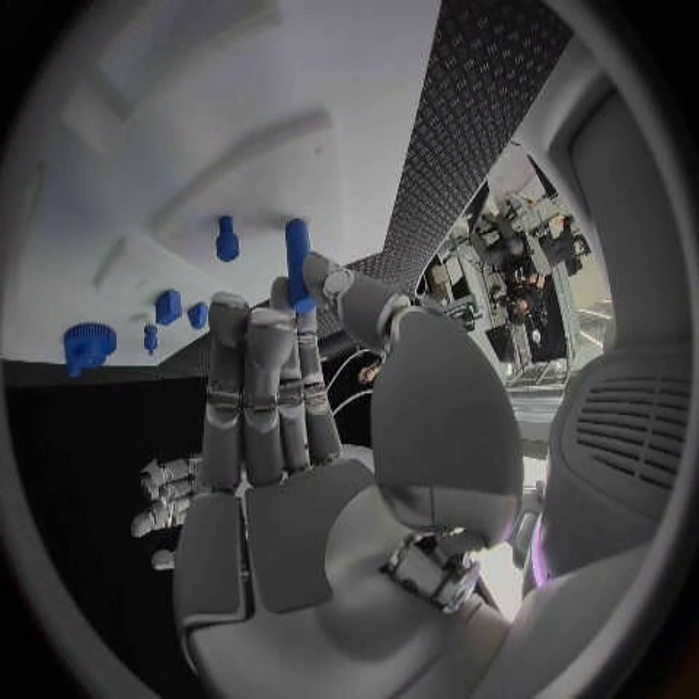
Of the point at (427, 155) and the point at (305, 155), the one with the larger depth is the point at (427, 155).
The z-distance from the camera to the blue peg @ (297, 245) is 11.6 centimeters.
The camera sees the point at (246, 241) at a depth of 11.9 centimeters.
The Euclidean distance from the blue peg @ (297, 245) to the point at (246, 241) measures 3.9 centimeters.
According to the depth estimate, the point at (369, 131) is 8.2 centimeters from the camera.
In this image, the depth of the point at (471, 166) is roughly 12.4 centimeters.
